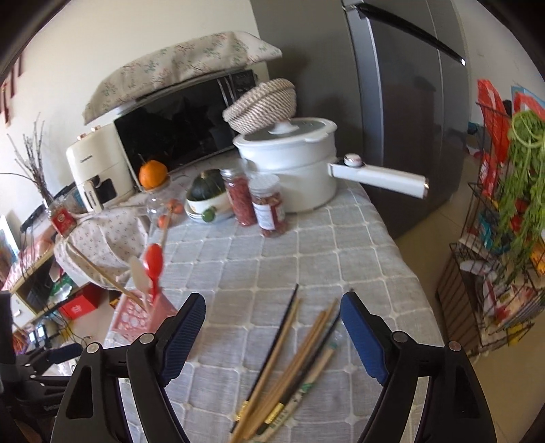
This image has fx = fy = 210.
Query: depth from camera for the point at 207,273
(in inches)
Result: It's about 15.4 inches away.
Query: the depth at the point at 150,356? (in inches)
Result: It's about 2.4 inches away.
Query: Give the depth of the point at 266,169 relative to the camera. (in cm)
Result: The depth is 39.9 centimetres.
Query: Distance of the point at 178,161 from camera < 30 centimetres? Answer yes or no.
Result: No
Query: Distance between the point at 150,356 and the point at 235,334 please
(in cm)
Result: ~24.4 centimetres
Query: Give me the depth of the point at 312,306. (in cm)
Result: About 29.9 centimetres from the camera.
